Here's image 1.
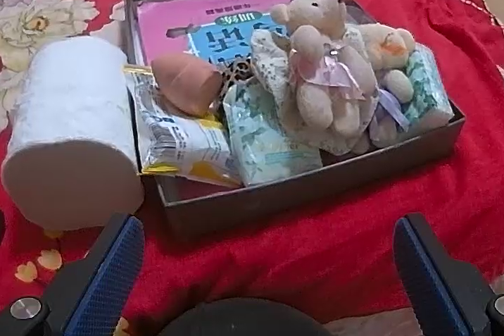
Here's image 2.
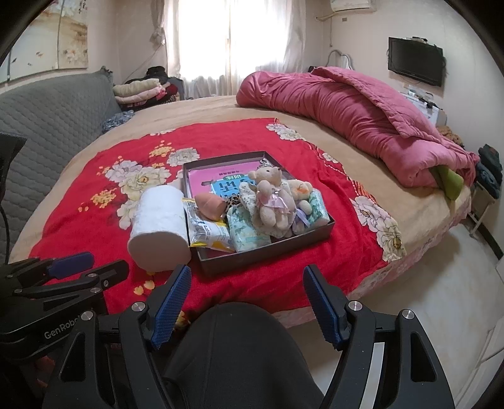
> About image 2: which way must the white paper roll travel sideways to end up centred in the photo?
Right.
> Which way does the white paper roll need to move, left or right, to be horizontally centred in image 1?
Right.
